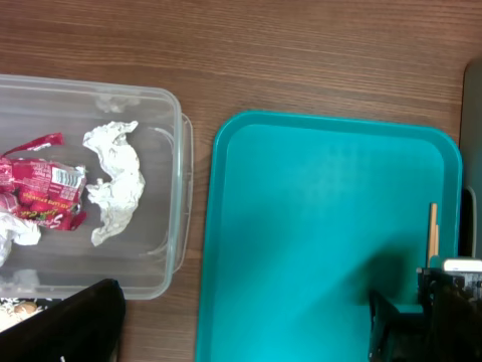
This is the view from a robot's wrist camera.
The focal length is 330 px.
To center on the red wrapper at <19, 181>, the arm must translate left.
From the lens, the red wrapper at <19, 181> is about 34.5 cm away.
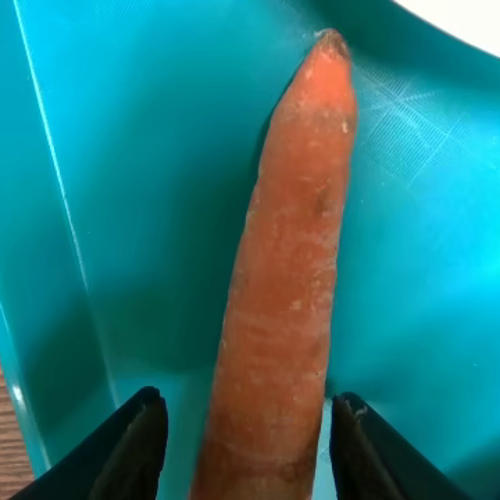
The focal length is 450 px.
To center on the teal tray at <471, 250>, the arm must translate right.
From the lens, the teal tray at <471, 250> is about 9.5 cm away.
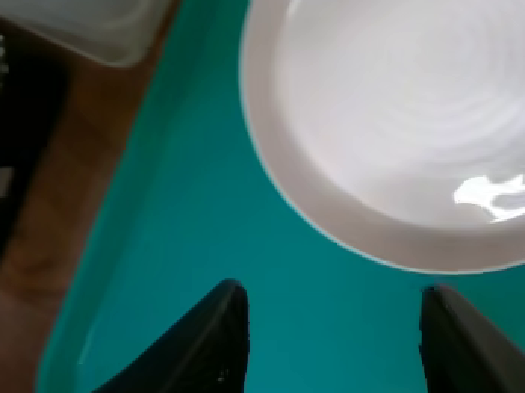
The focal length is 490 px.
To center on the round white plate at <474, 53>, the arm must translate right.
From the lens, the round white plate is about 21.0 cm away.
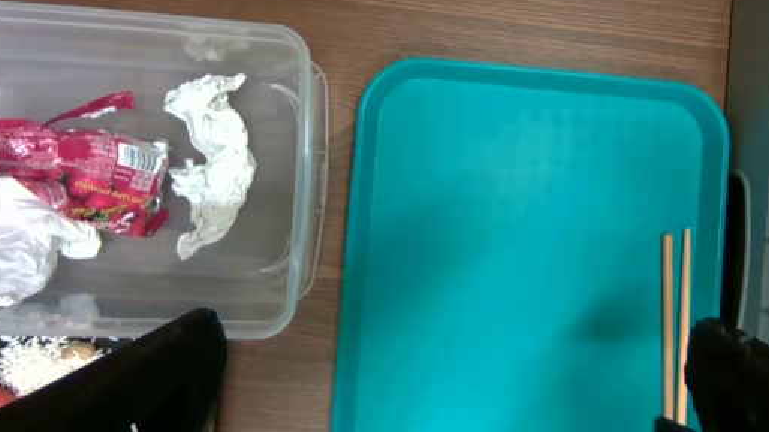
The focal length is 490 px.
To center on the red wrapper at <83, 171>, the arm must translate left.
From the lens, the red wrapper at <83, 171> is about 34.9 cm away.
